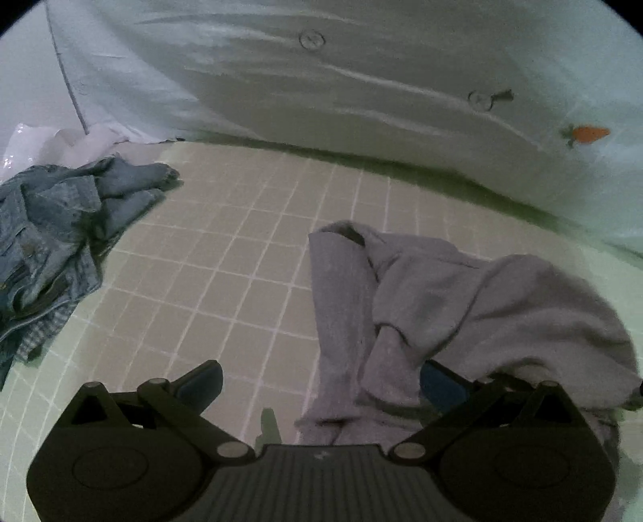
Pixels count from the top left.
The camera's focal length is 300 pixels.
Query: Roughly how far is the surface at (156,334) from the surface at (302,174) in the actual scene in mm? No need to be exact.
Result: Around 268 millimeters, point to point.
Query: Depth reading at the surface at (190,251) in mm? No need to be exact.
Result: Maybe 291 millimeters.
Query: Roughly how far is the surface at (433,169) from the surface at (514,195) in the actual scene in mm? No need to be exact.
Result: That's roughly 130 millimeters.
